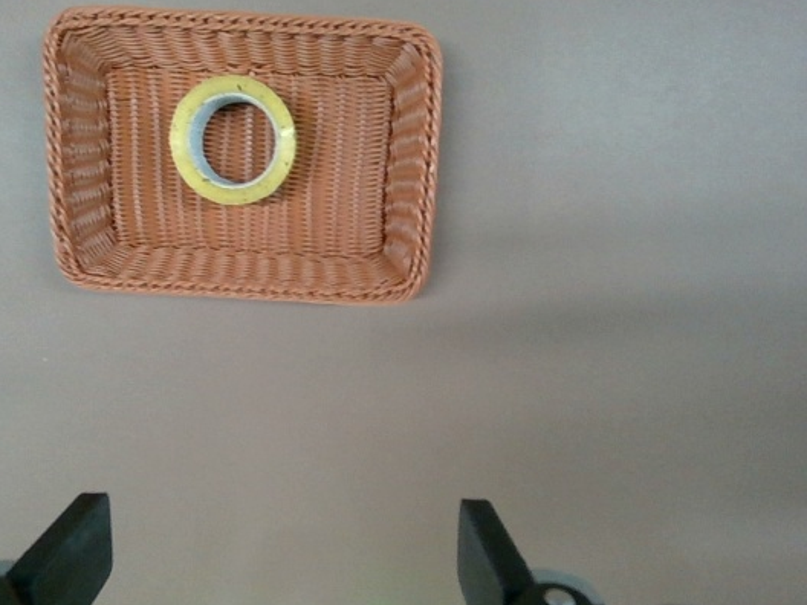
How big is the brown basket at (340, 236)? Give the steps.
Physical span ≈ 34.3 cm
Opposite edges: (48, 144), (436, 166)
Span in the image = √((436 − 48)² + (166 − 144)²) = 389 px
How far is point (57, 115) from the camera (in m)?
0.516
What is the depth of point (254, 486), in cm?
66.0
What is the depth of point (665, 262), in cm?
60.6
